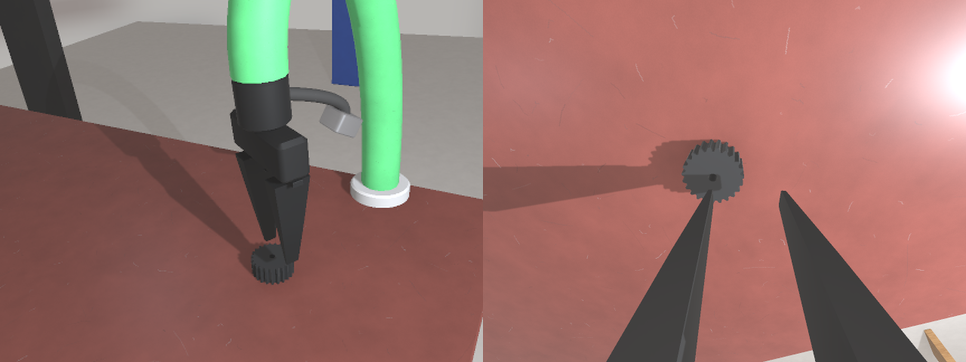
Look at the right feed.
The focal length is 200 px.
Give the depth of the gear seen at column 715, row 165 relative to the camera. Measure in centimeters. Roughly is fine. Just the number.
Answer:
17
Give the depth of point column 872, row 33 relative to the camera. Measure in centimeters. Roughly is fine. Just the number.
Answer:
14
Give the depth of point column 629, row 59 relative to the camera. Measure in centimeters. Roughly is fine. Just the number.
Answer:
16
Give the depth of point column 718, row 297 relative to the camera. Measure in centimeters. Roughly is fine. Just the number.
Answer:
30
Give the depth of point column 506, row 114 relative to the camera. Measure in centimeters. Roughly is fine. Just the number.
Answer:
18
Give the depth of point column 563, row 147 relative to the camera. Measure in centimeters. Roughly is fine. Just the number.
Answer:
19
